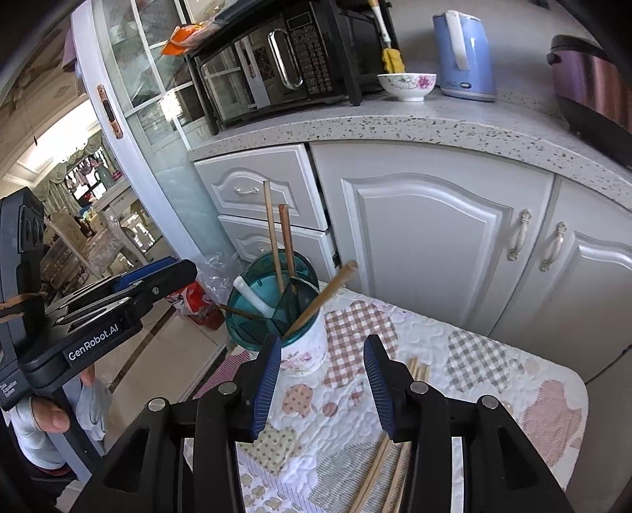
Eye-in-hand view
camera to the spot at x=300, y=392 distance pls About 32 centimetres.
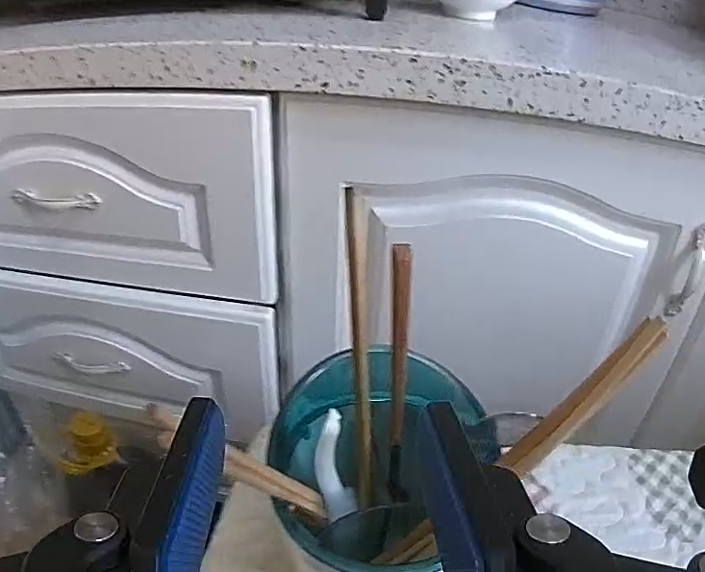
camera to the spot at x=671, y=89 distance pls About 42 centimetres.
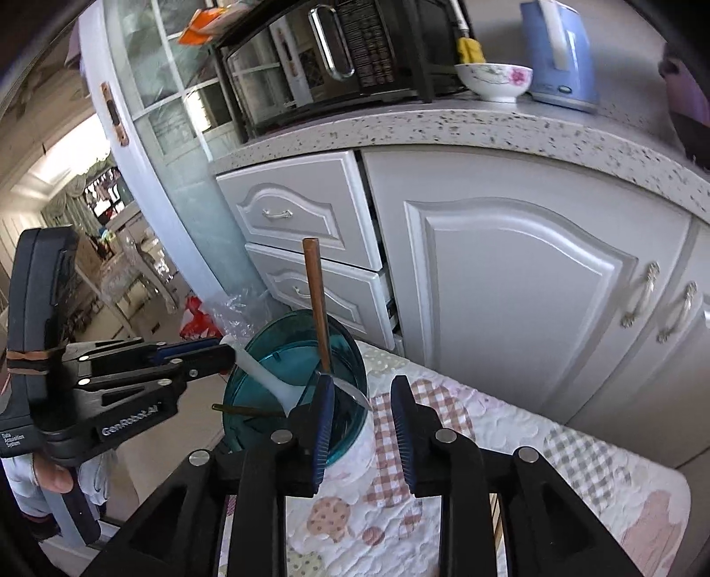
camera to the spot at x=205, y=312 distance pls About 64 centimetres.
